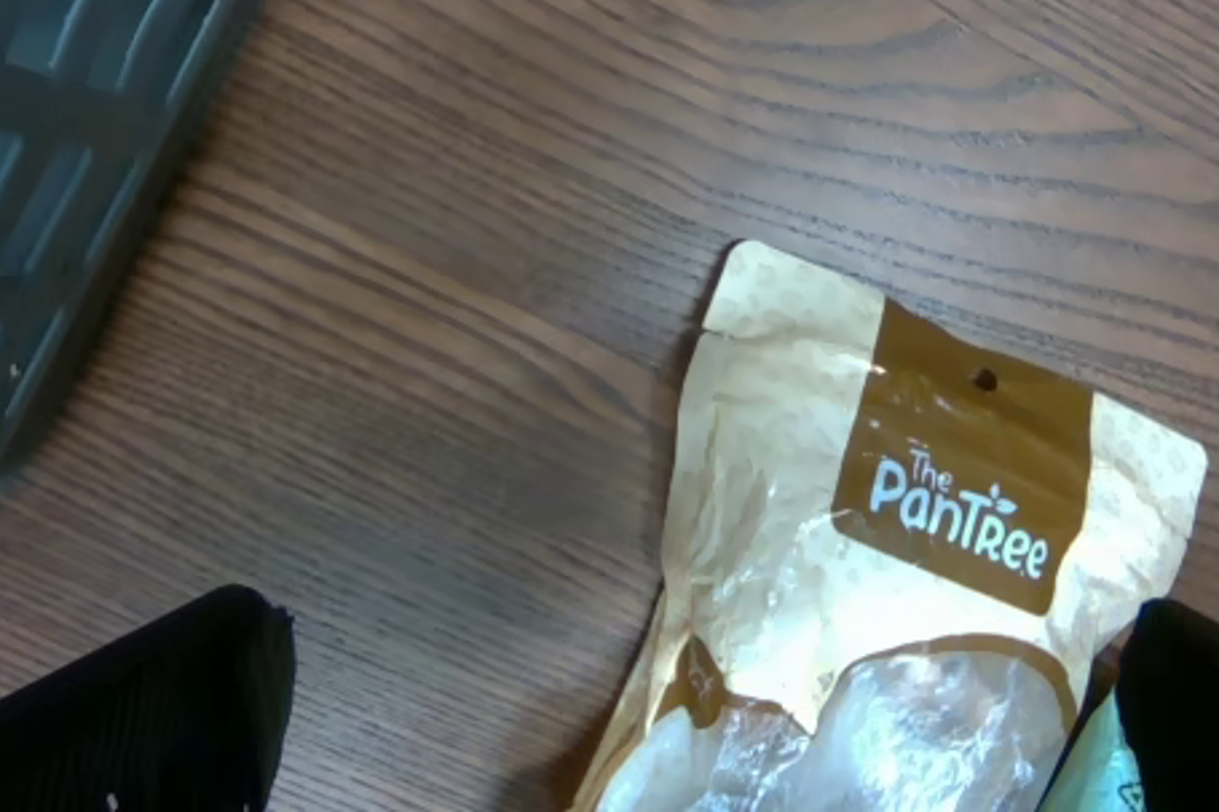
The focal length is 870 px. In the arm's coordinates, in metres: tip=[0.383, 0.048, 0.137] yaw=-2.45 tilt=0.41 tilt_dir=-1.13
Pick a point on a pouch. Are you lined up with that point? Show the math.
Pouch: pixel (906, 548)
Going straight down, the gripper lands at: (633, 425)
Offset right in the image ≈ 0.066 m
Offset up in the image ≈ -0.026 m
Image right, in the arm's axes = (cos(yaw), sin(yaw)) = (cos(-2.45), sin(-2.45)) = (-0.770, -0.638)
Image up, in the arm's axes = (-sin(yaw), cos(yaw)) = (0.638, -0.770)
Move = offset right * image right + offset up * image up = 0.066 * (-0.770, -0.638) + (-0.026) * (0.638, -0.770) = (-0.067, -0.022) m
New position = tip + move = (0.383, 0.048) + (-0.067, -0.022) = (0.316, 0.026) m
Distance to move = sqrt((-0.067)^2 + (-0.022)^2) = 0.071 m
Lined up (within 0.02 m)? 0.071 >= 0.02, so no
